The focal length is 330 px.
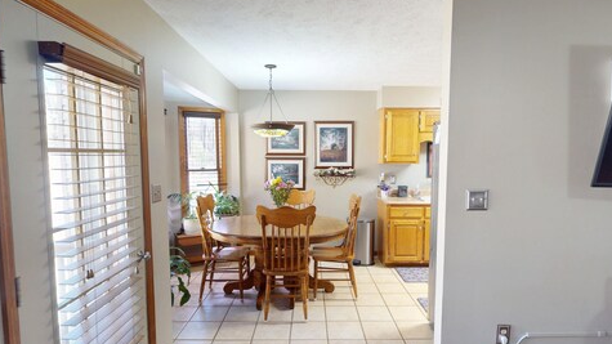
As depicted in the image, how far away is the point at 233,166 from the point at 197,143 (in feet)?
1.89

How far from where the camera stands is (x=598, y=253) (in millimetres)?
1826

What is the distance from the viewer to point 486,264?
184 centimetres

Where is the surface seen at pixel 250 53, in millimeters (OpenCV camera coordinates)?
(-493, -1061, 3057)

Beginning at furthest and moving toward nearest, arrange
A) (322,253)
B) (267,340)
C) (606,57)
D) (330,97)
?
(330,97) > (322,253) > (267,340) > (606,57)

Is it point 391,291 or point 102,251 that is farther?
point 391,291

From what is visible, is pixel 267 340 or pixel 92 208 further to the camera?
pixel 267 340

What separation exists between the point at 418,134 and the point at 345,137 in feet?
3.24

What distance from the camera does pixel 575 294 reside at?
184 cm

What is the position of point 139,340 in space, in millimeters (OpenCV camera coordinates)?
(-946, 968, 1907)

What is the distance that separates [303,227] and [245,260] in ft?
3.60

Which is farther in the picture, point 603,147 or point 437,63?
point 437,63

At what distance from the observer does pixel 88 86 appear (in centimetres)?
150

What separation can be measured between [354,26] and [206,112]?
2810mm

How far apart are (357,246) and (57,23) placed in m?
3.80

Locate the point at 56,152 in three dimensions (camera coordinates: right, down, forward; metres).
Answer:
(-0.97, -0.07, 1.34)

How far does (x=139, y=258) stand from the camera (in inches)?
74.3

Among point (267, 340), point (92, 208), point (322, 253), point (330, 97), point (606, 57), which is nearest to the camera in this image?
point (92, 208)

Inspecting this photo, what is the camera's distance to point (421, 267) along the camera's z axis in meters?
4.23

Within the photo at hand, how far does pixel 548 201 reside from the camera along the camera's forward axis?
1819 mm

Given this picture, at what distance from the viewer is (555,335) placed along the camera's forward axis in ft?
6.08

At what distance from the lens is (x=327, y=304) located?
3164 mm

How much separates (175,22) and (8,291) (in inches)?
74.4
